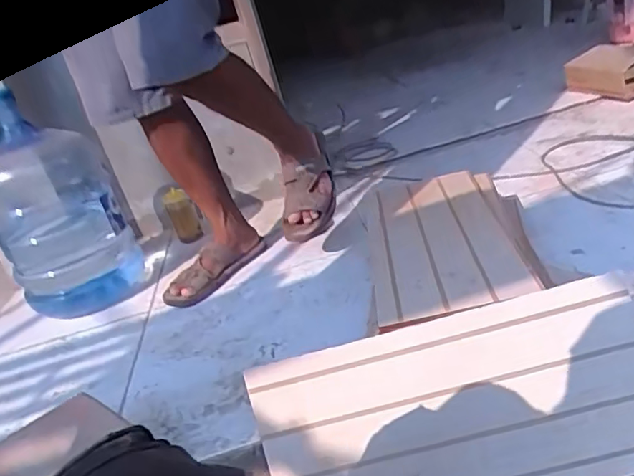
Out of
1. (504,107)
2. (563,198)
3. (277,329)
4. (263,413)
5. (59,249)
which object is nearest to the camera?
(263,413)

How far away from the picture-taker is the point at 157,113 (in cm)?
126.2

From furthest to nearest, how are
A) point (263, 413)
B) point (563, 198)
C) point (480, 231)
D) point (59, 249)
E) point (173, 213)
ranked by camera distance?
point (173, 213), point (59, 249), point (563, 198), point (480, 231), point (263, 413)

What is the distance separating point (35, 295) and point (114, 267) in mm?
196

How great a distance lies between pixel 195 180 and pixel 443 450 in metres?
0.884

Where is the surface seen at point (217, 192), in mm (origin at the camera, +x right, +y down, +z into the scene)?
(-232, -107, 1368)

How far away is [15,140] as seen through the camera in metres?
1.397

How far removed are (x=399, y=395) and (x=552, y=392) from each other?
192mm

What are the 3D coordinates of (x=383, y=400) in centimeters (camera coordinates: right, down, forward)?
(8.7, 21.1, 74.4)

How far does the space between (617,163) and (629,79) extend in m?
0.480

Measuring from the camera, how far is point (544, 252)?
1021 mm

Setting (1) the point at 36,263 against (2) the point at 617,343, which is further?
(1) the point at 36,263

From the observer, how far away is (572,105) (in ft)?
5.823

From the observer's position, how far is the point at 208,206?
1.356 metres

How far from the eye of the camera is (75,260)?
55.66 inches

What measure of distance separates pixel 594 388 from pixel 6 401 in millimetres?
1022

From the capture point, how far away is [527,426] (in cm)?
70.7

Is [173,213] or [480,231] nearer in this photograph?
[480,231]

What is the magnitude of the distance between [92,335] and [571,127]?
1403mm

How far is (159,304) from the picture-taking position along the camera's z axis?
4.321 ft

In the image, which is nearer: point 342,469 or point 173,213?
point 342,469

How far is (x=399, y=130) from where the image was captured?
229.0 centimetres

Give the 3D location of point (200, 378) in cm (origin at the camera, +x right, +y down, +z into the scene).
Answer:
(-20.1, 24.3, 101.5)
